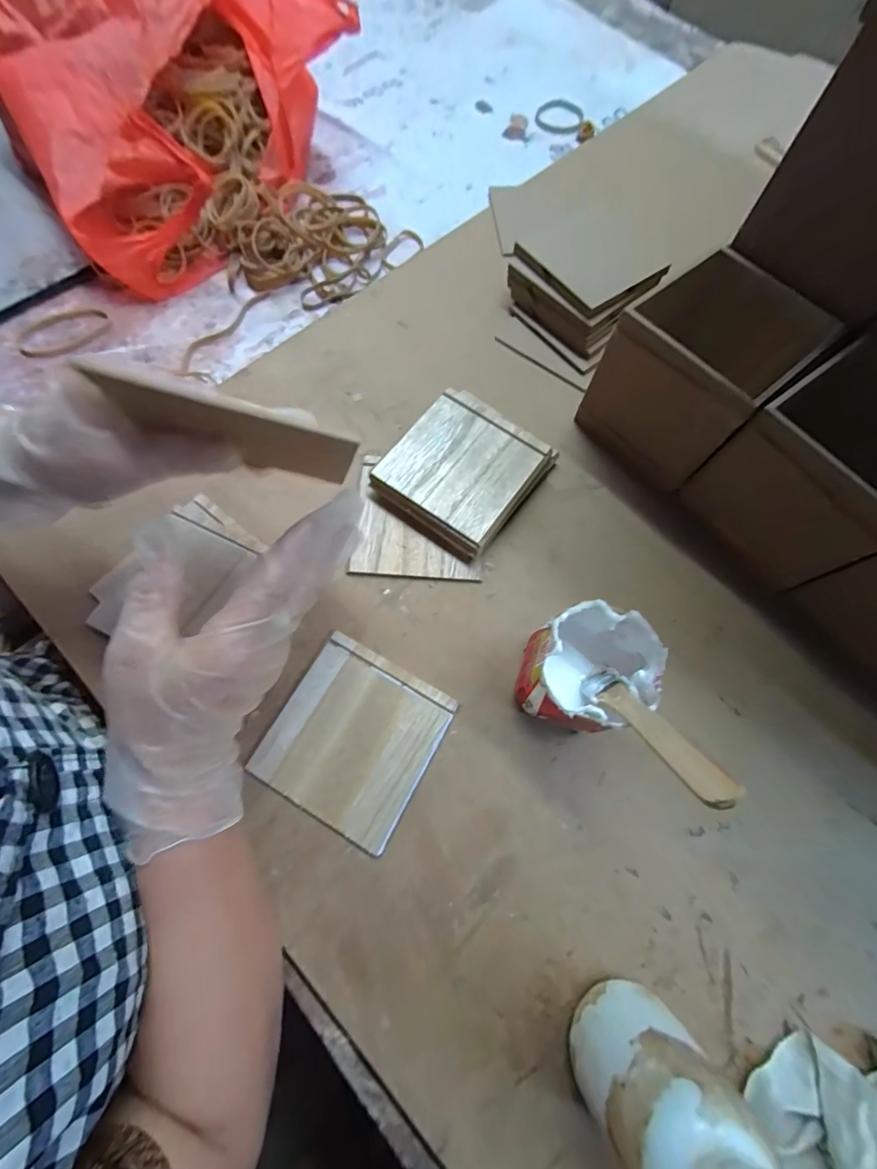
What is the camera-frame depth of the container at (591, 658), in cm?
28.0
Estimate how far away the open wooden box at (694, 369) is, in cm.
35.0
